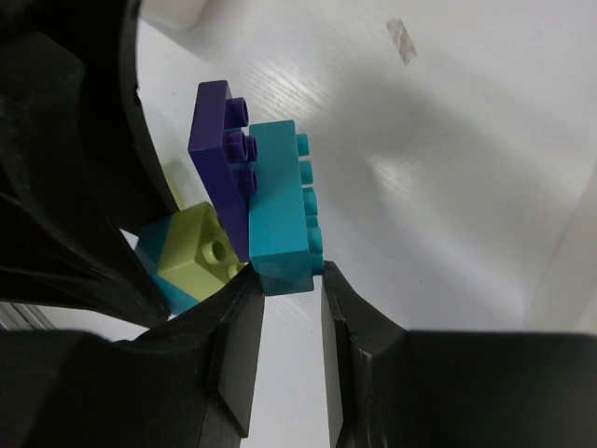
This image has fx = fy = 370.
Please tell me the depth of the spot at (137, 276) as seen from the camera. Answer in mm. 136 mm
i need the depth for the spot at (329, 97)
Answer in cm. 25.6 cm
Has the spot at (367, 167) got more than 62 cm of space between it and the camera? no
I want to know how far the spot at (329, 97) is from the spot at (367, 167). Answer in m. 0.056 m
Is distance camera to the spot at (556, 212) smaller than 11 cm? no
